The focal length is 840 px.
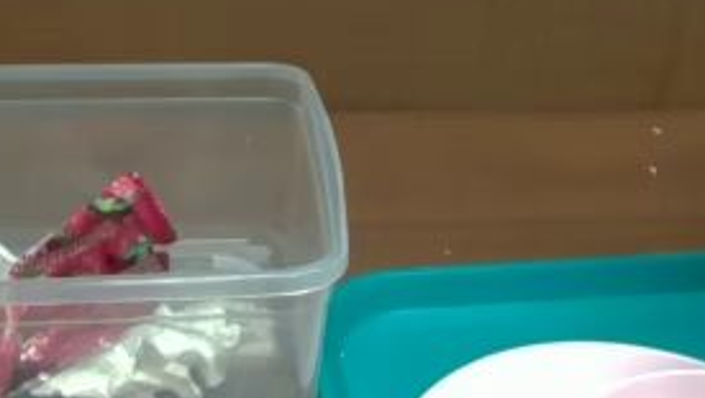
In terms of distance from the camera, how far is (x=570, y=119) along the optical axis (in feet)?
2.064

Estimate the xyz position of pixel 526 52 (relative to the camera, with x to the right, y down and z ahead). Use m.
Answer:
(0.126, -0.106, 0.618)

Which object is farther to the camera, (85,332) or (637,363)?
(637,363)

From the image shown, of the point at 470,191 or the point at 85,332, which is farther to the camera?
the point at 470,191

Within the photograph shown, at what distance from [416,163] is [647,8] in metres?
0.211

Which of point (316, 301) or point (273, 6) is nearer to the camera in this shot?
point (316, 301)

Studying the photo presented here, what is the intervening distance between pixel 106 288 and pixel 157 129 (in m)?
0.175

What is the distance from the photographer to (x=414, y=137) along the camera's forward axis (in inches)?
23.31

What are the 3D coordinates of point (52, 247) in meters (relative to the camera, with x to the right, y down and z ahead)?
(-0.114, 0.018, 0.310)

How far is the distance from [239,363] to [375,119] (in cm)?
37.1

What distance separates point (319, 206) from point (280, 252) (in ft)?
0.440

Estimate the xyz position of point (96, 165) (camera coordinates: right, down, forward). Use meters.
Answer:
(-0.126, -0.016, 0.405)

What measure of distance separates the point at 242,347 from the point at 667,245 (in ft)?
0.998

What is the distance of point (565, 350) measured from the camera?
347 millimetres

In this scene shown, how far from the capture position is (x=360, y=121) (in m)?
0.611

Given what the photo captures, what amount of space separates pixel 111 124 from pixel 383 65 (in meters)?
0.266

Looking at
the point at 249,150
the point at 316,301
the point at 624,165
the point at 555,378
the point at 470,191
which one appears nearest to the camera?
the point at 316,301

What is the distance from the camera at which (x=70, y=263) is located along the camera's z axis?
0.307 meters

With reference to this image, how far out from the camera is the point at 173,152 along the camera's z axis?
1.329ft

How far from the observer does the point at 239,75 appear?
0.392 metres

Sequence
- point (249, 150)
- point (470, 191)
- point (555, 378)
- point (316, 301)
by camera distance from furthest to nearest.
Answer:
point (470, 191), point (249, 150), point (555, 378), point (316, 301)

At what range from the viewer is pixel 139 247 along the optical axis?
1.053 feet

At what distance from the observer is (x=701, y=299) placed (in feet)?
1.398
